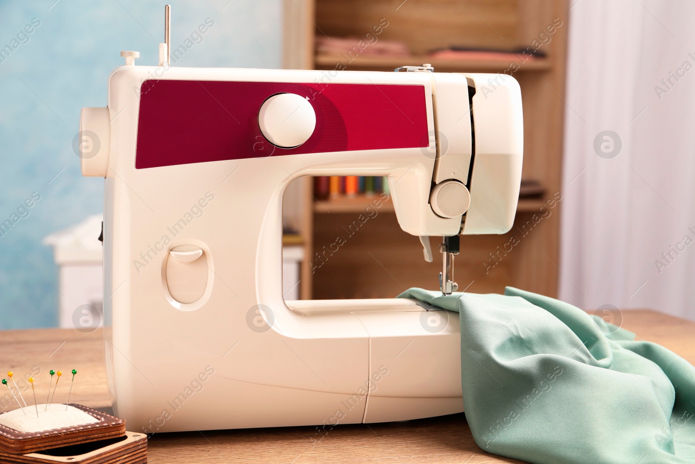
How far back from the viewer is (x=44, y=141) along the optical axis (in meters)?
2.68

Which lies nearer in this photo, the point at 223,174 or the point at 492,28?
the point at 223,174

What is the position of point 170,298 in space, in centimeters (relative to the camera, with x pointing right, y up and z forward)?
(-25, -9, 84)

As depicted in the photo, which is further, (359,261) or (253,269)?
(359,261)

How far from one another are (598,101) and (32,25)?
8.16ft

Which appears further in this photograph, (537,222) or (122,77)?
(537,222)

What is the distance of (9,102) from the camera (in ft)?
8.70

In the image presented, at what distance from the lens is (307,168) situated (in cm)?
89

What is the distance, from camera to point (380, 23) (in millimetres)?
2729

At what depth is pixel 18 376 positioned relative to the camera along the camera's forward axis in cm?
102

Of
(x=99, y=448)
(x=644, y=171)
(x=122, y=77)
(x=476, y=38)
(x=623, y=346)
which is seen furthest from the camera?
(x=476, y=38)

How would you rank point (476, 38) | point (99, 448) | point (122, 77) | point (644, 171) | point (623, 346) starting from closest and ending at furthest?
point (99, 448), point (122, 77), point (623, 346), point (644, 171), point (476, 38)

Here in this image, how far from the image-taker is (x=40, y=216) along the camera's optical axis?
107 inches

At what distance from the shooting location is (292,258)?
2.44 meters

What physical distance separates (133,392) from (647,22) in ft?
7.88

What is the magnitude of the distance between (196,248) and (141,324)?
0.42 feet

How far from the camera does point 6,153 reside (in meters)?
2.66

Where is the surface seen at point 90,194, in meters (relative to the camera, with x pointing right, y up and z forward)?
(-1.17, 0.17, 2.75)

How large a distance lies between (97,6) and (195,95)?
2174 mm

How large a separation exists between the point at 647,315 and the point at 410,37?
5.68 feet

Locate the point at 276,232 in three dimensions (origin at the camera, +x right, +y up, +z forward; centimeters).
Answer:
(-10, 0, 89)

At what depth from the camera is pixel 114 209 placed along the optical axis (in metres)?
0.83

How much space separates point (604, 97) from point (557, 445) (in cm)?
221
